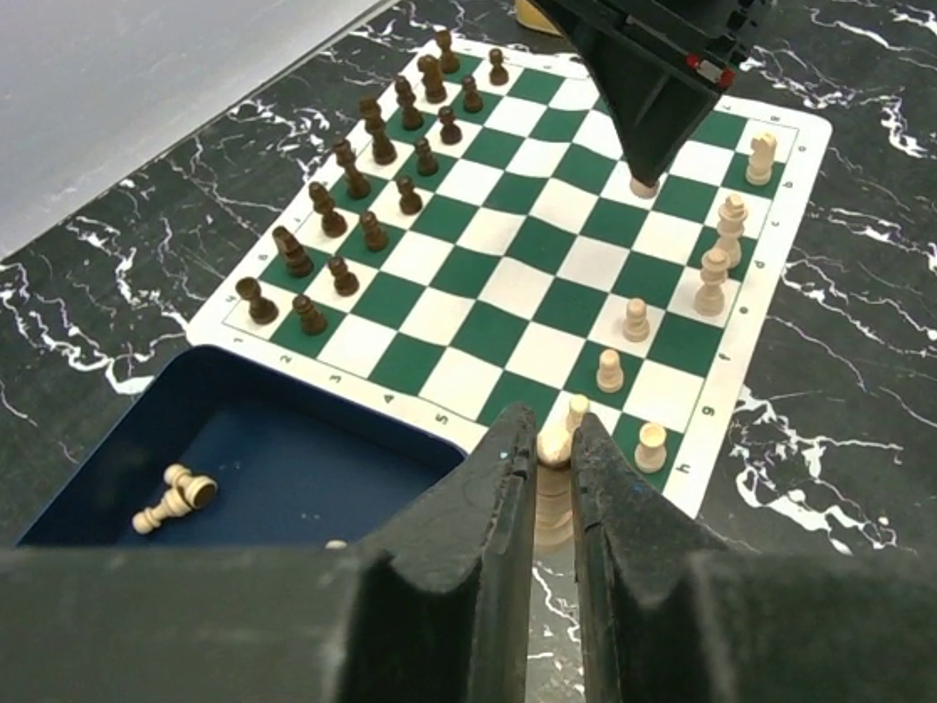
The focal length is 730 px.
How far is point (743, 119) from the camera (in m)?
0.531
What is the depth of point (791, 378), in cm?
41.2
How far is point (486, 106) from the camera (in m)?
0.559
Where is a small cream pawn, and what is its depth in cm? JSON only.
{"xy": [654, 457], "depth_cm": 37.8}
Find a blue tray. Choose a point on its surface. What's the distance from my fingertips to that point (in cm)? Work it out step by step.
Where the fingertips would meet: at (552, 424), depth ≈ 14.9 cm
Blue tray: at (318, 465), depth ≈ 39.9 cm
Ahead = object depth − fingertip depth = 39.9 − 14.9 = 25.0 cm
Right of the fingertips ≈ -13.3 cm
Down from the fingertips ≈ 5.3 cm
Straight-line distance = √(ahead² + right² + down²) = √(25.0² + (-13.3)² + 5.3²) = 28.8 cm
